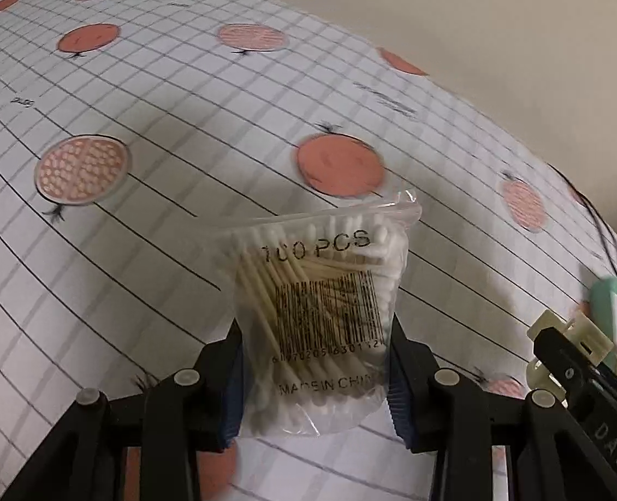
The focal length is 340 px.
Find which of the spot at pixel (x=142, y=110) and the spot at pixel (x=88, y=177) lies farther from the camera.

spot at pixel (x=142, y=110)

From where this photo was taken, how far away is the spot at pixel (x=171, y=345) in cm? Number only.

15.3

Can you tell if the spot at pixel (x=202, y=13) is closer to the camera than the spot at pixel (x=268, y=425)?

no

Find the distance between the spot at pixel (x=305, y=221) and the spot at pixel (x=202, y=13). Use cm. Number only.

32.8

